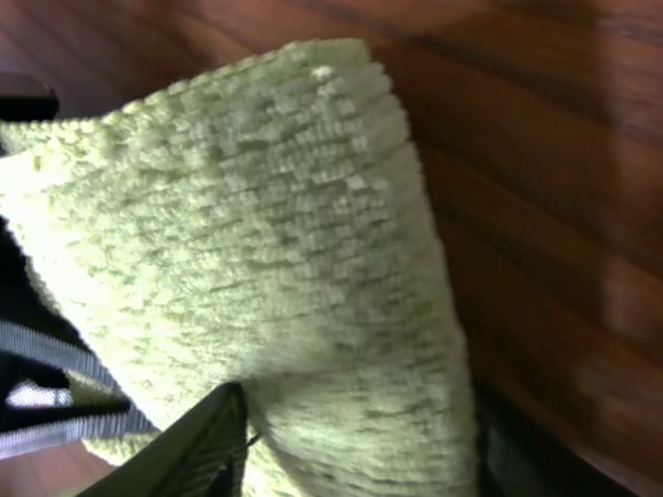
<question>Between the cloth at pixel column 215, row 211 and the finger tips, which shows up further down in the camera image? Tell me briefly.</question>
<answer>The finger tips are further down in the camera image.</answer>
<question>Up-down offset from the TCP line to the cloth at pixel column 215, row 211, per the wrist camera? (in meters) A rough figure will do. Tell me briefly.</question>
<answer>Estimate: 0.04 m up.</answer>
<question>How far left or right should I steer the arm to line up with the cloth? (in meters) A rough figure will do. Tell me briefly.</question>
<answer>Probably 0.02 m left.</answer>
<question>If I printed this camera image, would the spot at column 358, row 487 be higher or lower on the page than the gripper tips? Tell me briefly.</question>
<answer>In the camera image, the spot at column 358, row 487 appears lower than the gripper tips.</answer>
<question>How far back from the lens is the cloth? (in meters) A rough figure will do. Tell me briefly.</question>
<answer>Roughly 0.08 m.</answer>
